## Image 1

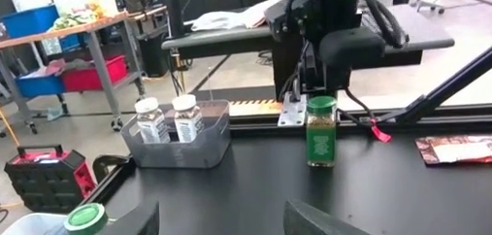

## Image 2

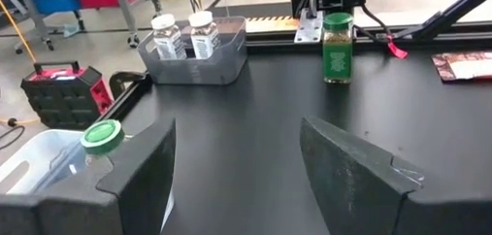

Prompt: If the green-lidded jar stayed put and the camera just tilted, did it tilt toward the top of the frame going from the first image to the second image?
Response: no

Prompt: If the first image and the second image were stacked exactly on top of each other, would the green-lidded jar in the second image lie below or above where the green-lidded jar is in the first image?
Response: above

